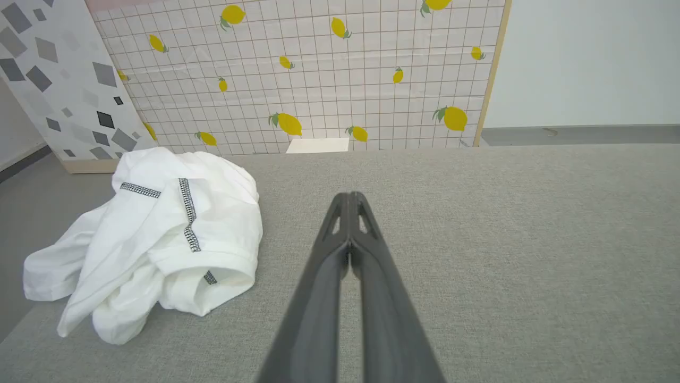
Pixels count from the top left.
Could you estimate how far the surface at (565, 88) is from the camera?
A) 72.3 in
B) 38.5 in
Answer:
B
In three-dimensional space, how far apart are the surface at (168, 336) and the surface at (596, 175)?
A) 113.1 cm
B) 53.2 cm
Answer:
B
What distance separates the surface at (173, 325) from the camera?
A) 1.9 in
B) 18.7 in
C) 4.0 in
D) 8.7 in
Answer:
D
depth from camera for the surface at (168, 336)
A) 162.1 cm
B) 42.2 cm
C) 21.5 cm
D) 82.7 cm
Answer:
C
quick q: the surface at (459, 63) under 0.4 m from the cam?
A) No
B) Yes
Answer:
A
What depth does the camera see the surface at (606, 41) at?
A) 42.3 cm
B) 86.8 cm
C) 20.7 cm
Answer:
B
